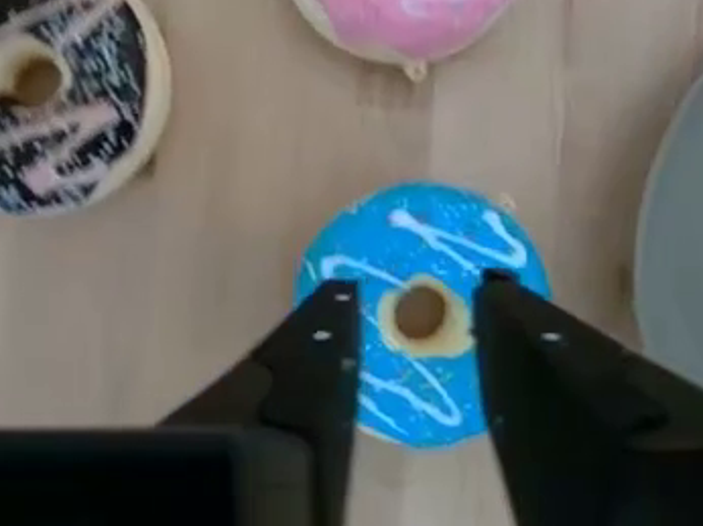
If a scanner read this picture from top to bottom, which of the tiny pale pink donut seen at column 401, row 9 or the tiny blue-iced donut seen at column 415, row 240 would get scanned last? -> the tiny blue-iced donut
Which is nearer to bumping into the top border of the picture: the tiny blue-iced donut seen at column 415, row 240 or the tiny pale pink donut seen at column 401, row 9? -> the tiny pale pink donut
